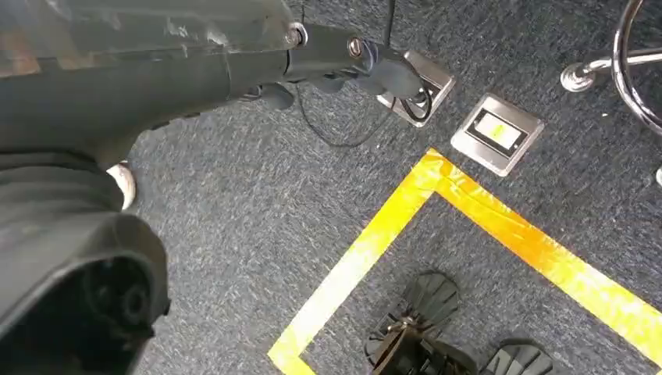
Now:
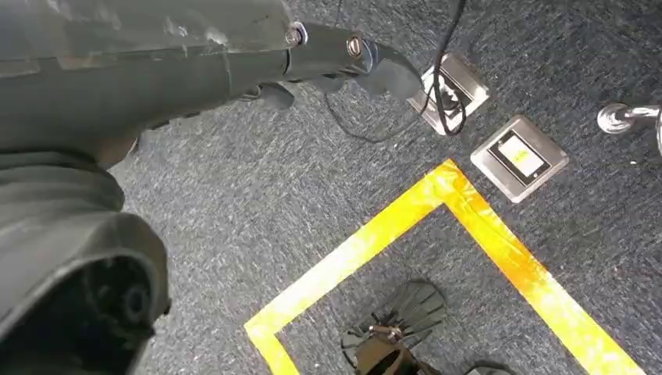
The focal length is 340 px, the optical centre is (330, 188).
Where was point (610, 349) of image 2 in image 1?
[629, 301]
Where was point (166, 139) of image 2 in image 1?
[162, 185]
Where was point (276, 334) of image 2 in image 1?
[301, 356]
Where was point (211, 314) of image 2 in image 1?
[234, 349]
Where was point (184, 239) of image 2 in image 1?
[195, 279]
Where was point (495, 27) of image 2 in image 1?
[447, 18]
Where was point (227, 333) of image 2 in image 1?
[252, 364]
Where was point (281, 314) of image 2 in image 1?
[301, 334]
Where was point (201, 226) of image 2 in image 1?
[209, 263]
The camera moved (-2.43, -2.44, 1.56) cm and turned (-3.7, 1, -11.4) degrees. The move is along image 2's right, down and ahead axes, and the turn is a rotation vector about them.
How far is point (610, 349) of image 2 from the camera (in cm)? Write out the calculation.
In image 1: (629, 301)
Lens distortion: small
Without the rotation = (629, 301) rotated by (3.7, -1, 11.4) degrees = (587, 329)
Disparity in x = 587 - 610 = -23 px
Pixels from centre = 587 - 330 = 257 px
Depth = (focal length · move right - pixels from centre · move ahead) / disparity = (340 · (-2.43) - 257 · 1.56) / (-23) = (-826.2 - 400.92) / (-23) = -1227.12 / (-23) = 53.4 cm
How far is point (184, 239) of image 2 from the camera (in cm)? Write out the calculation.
In image 1: (195, 279)
Lens distortion: small
Without the rotation = (195, 279) rotated by (3.7, -1, 11.4) degrees = (177, 228)
Disparity in y = 228 - 239 = -11 px
Pixels from centre = 228 - 188 = 40 px
Depth = (focal length · move down - pixels from centre · move ahead) / disparity = (340 · (-2.44) - 40 · 1.56) / (-11) = (-829.6 - 62.4) / (-11) = -892 / (-11) = 81.1 cm
